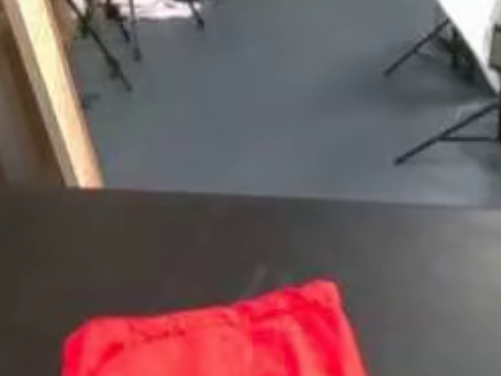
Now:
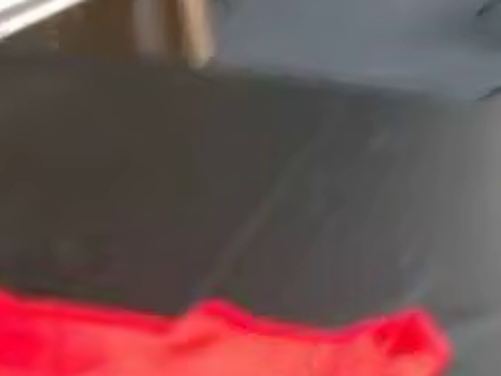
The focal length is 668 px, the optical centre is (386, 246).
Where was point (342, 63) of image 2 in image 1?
[249, 137]
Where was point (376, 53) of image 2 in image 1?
[285, 124]
